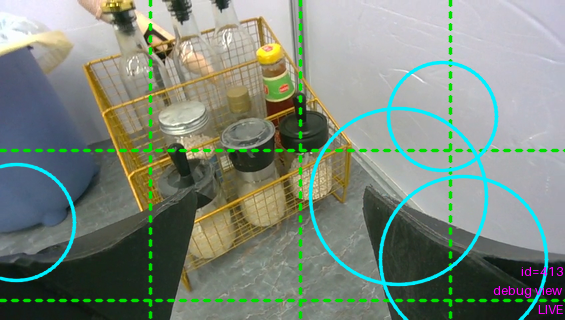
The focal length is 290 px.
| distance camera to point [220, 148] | 35.7 centimeters. |
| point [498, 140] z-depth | 31.0 centimeters. |
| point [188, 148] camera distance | 33.7 centimeters. |
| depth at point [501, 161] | 31.4 centimeters. |
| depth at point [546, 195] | 28.0 centimeters. |
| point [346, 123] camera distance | 63.1 centimeters. |
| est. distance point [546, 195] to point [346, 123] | 38.8 centimeters. |
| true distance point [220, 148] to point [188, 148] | 3.8 centimeters. |
